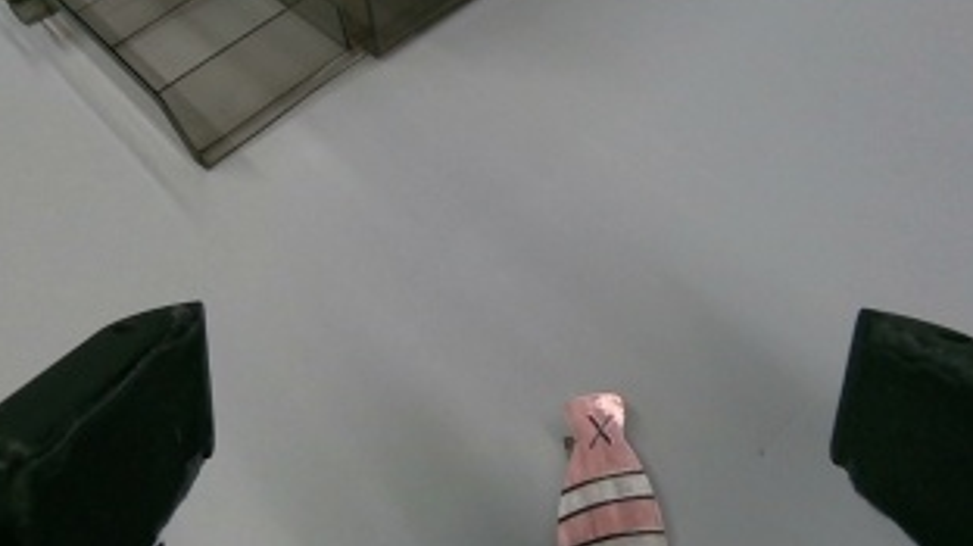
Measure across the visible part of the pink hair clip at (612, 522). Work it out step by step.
Real span ≈ 2.2 cm
Edge pixels: (559, 522), (662, 522)
Span in pixels = 662 − 559 = 103 px
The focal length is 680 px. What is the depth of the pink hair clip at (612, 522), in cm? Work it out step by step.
Depth = focal length × real span / span in pixels = 680 × 2.2 / 103 = 14.5 cm
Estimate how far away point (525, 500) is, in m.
0.153
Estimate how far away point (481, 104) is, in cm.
22.2
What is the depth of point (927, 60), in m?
0.220
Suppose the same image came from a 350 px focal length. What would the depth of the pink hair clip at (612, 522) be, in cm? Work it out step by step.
Depth = focal length × real span / span in pixels = 350 × 2.2 / 103 = 7.5 cm
